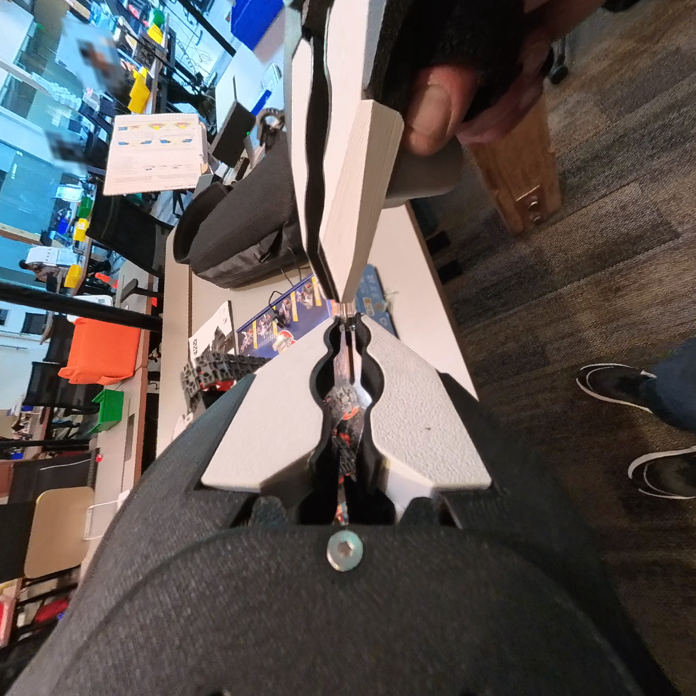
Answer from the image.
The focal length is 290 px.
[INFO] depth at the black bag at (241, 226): 0.45 metres.
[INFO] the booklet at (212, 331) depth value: 0.64 metres.
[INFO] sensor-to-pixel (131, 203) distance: 1.84 metres.
